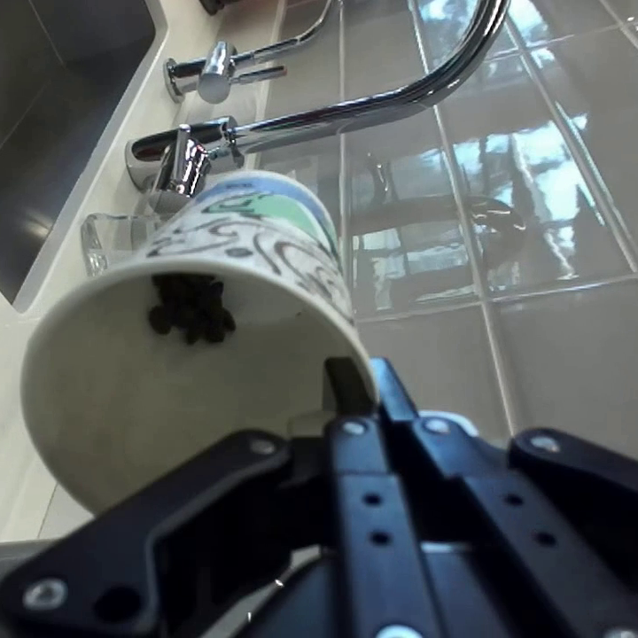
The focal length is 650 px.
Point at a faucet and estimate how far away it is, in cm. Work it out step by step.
Position in the image: (205, 76)
Endpoints: (167, 91), (314, 36)
Size in the image = √((314 − 167)² + (91 − 36)²) = 157 px
Real size ≈ 19.5 cm
Depth = focal length × real size ÷ size in the image = 650 × 19.5 ÷ 157 = 80.7 cm
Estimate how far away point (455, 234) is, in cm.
53.9
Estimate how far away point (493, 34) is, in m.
0.552
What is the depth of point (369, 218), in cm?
59.1
